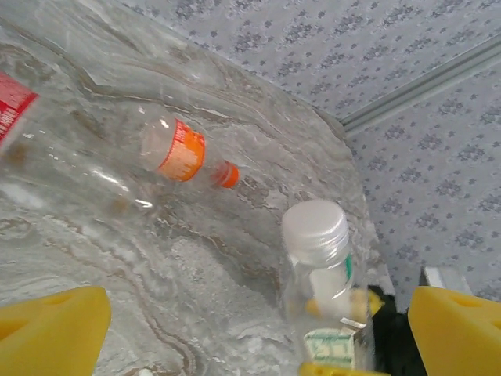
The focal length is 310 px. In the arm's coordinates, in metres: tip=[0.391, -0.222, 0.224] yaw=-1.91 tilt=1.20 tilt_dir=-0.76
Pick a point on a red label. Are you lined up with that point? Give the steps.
Red label: at (12, 110)
Going straight down, the gripper lands at: (48, 347)
Gap right in the image ≈ -0.082 m
Gap up in the image ≈ 0.125 m
Image right, in the arm's axes = (cos(yaw), sin(yaw)) = (cos(-1.91), sin(-1.91)) = (-0.333, -0.943)
Image up, in the arm's axes = (-sin(yaw), cos(yaw)) = (0.943, -0.333)
Move = gap right × image right + gap up × image up = -0.082 × (-0.333, -0.943) + 0.125 × (0.943, -0.333) = (0.145, 0.036) m
Goal = tip + move = (0.391, -0.222) + (0.145, 0.036) = (0.536, -0.186) m
Length of the move = √(0.145² + 0.036²) = 0.149 m
Lined up (within 0.02 m)? 0.149 ≥ 0.02, so no
